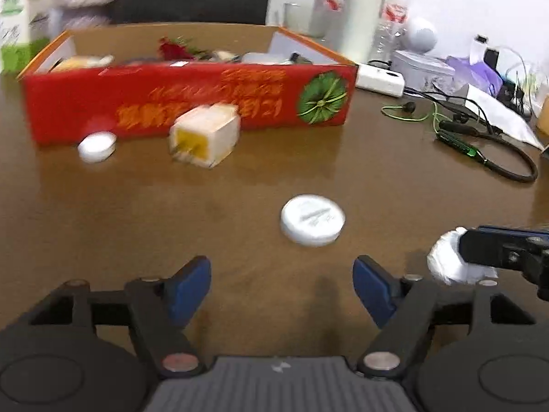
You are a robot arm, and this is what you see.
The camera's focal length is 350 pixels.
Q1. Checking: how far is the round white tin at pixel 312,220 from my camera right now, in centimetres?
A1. 21.9 centimetres

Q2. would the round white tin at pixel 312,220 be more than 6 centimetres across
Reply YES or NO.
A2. NO

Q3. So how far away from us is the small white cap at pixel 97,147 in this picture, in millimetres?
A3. 255 millimetres

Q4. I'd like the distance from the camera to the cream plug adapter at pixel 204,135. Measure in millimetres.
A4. 256 millimetres

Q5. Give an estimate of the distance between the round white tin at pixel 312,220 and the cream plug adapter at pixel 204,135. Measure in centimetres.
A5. 10.5 centimetres

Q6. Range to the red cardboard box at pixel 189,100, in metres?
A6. 0.290 metres

